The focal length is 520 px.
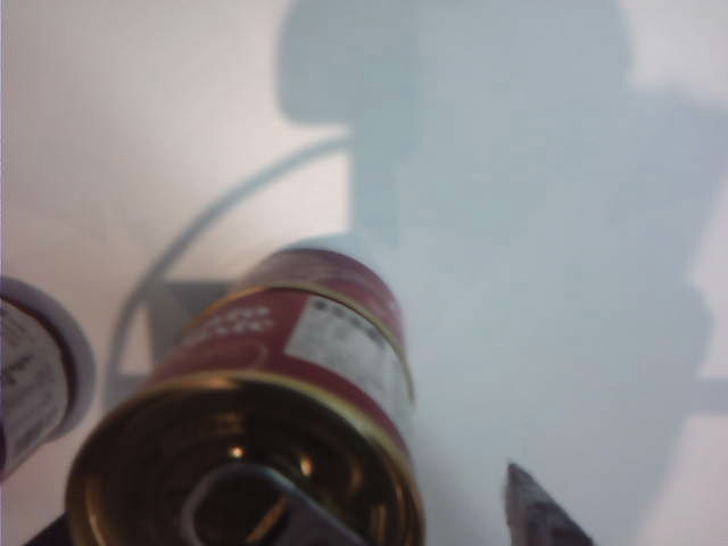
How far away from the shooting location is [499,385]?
0.151m

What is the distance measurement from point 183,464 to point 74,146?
0.320ft

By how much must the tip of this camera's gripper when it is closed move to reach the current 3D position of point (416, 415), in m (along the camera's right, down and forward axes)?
(0.023, 0.006, 0.059)

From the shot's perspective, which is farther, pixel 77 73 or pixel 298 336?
pixel 77 73

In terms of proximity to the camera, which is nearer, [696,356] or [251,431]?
[251,431]

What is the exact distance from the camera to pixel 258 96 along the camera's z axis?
131mm

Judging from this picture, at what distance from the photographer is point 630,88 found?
12.7 centimetres

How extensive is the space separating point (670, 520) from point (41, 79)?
222 mm

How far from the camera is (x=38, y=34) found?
0.129 m

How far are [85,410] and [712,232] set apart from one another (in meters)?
0.185

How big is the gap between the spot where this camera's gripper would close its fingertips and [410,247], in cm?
6.6

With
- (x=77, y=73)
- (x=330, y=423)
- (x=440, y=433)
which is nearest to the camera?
(x=330, y=423)

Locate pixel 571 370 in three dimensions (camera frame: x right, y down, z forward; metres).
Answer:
(0.058, 0.028, 0.149)

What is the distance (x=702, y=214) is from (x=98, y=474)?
147mm

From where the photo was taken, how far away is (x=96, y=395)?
0.156m

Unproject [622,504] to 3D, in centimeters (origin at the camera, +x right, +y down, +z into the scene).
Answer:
(7.9, 7.3, 16.2)

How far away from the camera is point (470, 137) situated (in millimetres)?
132

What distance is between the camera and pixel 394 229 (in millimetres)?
139

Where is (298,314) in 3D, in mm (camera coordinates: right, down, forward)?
(-14, 8, 97)

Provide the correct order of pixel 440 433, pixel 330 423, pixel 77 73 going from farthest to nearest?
pixel 440 433 → pixel 77 73 → pixel 330 423

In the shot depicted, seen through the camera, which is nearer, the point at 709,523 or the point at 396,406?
the point at 396,406

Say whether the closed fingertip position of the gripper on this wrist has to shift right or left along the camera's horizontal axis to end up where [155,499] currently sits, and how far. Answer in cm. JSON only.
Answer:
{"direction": "left", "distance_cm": 2.4}

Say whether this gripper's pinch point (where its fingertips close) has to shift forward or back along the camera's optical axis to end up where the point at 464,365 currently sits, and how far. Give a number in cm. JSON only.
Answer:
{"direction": "forward", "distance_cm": 5.4}

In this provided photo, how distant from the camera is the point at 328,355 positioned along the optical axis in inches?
3.42

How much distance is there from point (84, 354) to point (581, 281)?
0.143 m

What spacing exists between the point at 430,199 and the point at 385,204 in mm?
12

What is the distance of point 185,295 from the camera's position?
146mm
